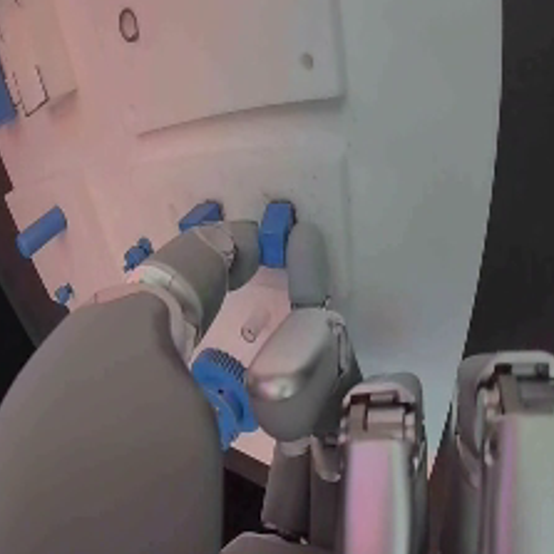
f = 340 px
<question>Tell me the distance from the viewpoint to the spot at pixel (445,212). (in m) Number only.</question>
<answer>0.112</answer>
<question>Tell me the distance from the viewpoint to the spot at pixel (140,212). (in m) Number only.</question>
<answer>0.190</answer>
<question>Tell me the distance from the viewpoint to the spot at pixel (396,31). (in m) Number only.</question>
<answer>0.093</answer>
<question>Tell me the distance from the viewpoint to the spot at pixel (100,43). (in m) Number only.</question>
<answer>0.139</answer>
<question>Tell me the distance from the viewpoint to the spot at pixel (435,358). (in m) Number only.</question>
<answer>0.142</answer>
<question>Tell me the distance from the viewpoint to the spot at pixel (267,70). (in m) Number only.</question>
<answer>0.112</answer>
